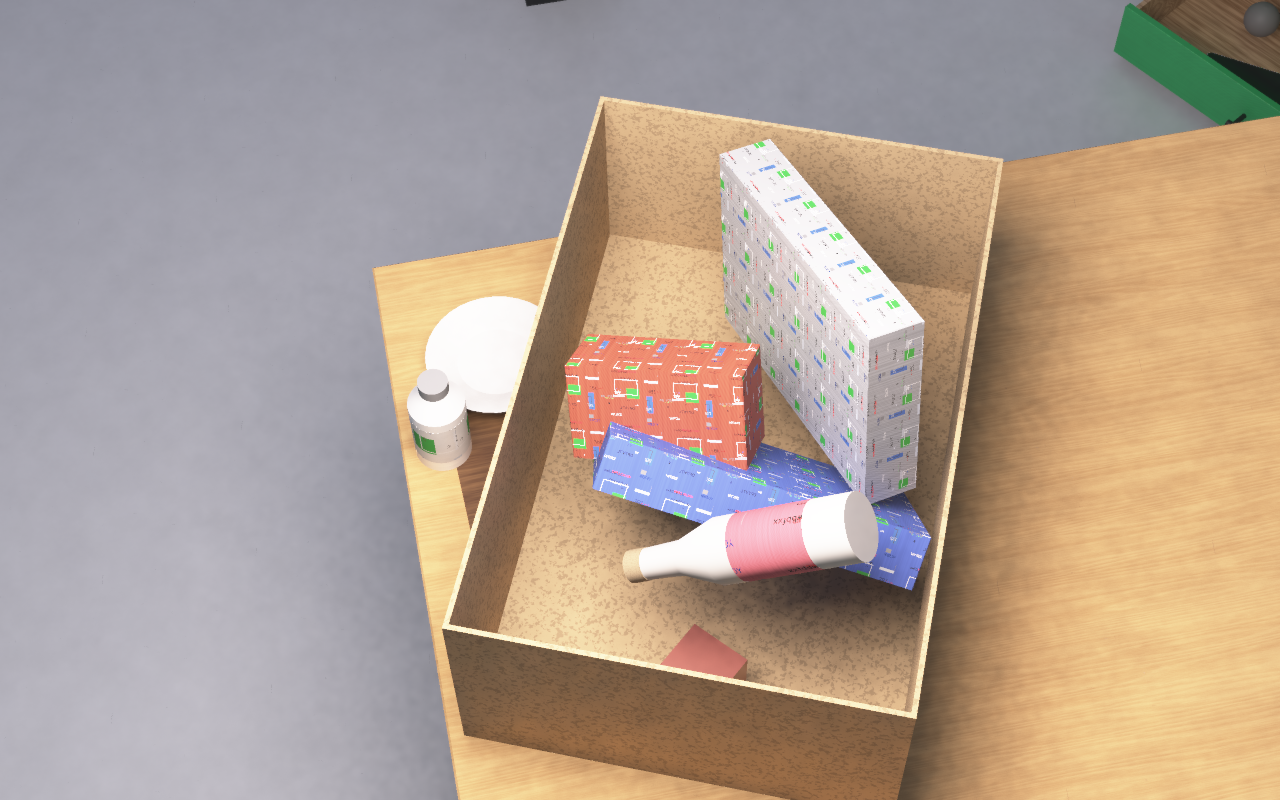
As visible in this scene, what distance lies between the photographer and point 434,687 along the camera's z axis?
9.046ft

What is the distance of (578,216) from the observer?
2011mm

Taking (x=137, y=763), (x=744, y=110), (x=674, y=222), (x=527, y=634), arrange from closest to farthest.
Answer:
(x=527, y=634), (x=674, y=222), (x=137, y=763), (x=744, y=110)

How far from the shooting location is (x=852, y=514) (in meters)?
1.702

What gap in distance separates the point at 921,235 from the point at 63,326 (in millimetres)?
1512

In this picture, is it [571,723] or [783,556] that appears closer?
[783,556]

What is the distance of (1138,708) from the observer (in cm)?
191.6

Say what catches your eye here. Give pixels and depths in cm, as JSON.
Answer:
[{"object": "plate", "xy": [482, 349], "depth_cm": 214.1}, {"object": "box", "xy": [822, 320], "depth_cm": 180.1}]

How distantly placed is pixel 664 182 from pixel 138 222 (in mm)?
1335

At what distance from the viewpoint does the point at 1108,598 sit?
6.493ft

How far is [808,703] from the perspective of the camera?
1.695 metres

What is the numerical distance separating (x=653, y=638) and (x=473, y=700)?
206 millimetres

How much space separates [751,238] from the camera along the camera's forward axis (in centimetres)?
190.6

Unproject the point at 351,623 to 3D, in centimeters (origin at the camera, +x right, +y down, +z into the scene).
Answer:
(-39.4, 30.5, 281.1)

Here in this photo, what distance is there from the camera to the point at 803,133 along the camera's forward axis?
201.8 cm

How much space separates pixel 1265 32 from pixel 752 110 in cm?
83.5

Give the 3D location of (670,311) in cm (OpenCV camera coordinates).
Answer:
(3.2, -9.3, 216.7)

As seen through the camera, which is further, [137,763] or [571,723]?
[137,763]
